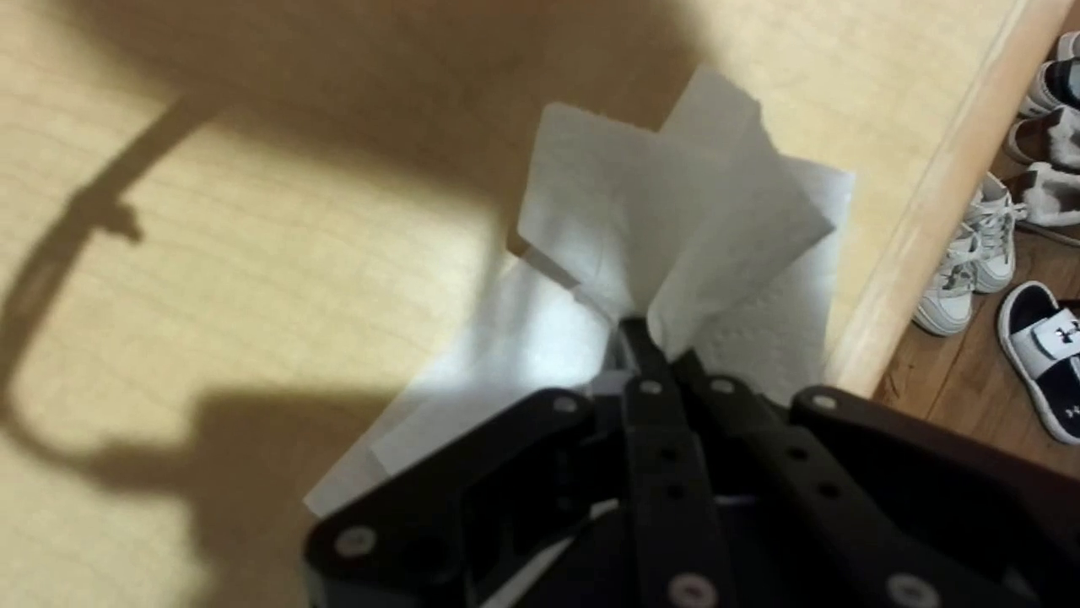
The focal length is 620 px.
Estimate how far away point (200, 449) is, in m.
0.17
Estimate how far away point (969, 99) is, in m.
0.19
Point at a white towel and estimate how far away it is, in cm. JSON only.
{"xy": [616, 186], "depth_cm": 16.3}
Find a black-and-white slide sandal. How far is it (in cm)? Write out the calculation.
Location: (1046, 364)
Endpoints: (1038, 282), (1038, 414)
Size in pixels = 414 - 282 = 132 px
Real size: about 22.2 cm
Distance from the camera = focal length * real size / size in pixels = 620 * 22.2 / 132 = 104.3 cm
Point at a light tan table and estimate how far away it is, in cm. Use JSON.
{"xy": [338, 296], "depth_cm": 17.3}
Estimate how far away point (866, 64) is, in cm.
18.8
